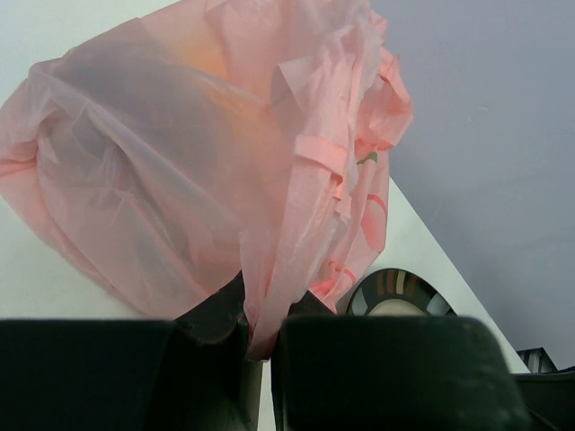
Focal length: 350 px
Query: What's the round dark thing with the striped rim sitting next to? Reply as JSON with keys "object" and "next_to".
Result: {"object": "round dark thing with striped rim", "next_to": "pink plastic bag"}
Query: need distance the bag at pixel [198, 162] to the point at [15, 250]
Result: 12.5 cm
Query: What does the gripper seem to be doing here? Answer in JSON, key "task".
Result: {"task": "gripping a pink plastic bag, likely to pick it up or move it"}
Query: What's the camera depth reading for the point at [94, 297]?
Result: 22.9 cm
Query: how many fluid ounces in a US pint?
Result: 16 fluid ounces
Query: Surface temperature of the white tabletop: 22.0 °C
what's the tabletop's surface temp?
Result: 22.0 °C
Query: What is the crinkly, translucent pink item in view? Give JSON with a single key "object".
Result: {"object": "plastic bag"}
